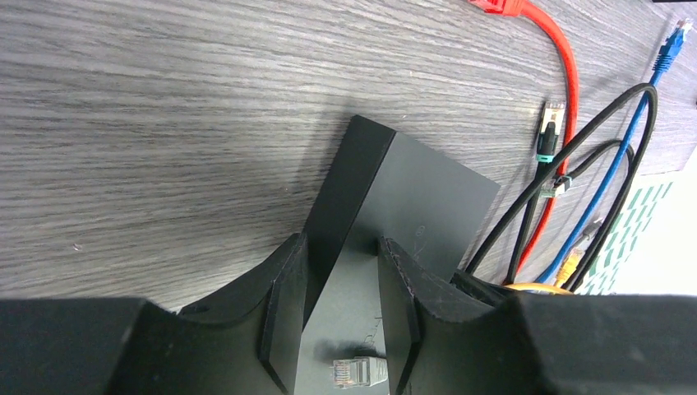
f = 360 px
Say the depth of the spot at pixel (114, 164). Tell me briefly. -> The range from the camera to the spot at pixel (114, 164) is 102 mm.
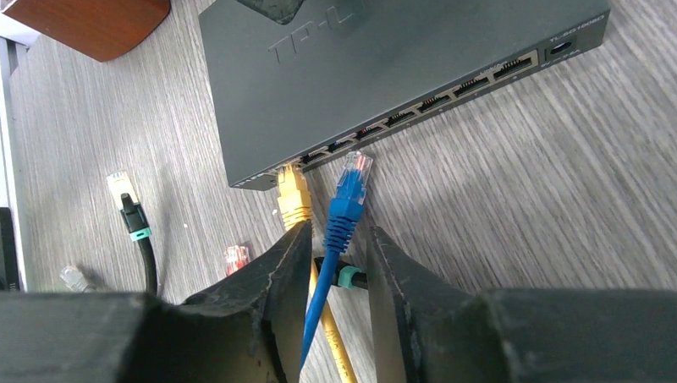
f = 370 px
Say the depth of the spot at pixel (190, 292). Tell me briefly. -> The range from the camera to the spot at pixel (190, 292) is 224 mm.
